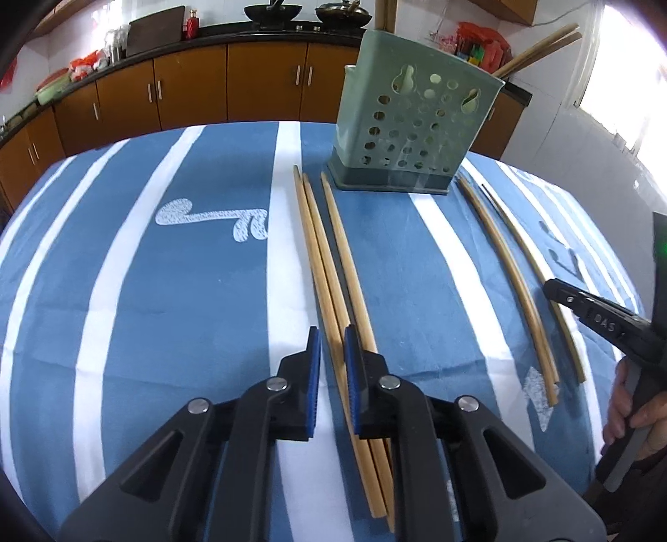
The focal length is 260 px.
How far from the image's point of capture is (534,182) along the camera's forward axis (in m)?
0.392

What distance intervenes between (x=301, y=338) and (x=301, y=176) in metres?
0.154

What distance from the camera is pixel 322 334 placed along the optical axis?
13.9 cm

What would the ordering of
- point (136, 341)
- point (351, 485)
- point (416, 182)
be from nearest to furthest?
point (351, 485) < point (136, 341) < point (416, 182)

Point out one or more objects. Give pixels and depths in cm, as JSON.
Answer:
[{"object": "green perforated utensil holder", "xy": [417, 125], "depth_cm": 18.0}]

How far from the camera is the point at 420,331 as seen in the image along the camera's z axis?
0.148 m

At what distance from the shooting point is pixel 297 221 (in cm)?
18.9

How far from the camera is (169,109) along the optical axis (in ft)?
2.960

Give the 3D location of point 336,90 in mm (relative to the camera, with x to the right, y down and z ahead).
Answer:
(20, -927, 1072)

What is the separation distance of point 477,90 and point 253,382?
26.7cm

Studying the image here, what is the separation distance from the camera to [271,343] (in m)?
0.130

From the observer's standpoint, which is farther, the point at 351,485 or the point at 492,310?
the point at 492,310

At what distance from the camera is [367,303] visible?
0.155 metres

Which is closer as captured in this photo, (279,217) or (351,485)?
(351,485)

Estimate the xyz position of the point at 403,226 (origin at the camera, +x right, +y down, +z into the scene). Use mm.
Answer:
(59, -38, 205)

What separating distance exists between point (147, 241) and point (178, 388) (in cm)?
11.5

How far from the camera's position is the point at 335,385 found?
122 millimetres

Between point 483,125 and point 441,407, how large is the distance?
189.5 centimetres
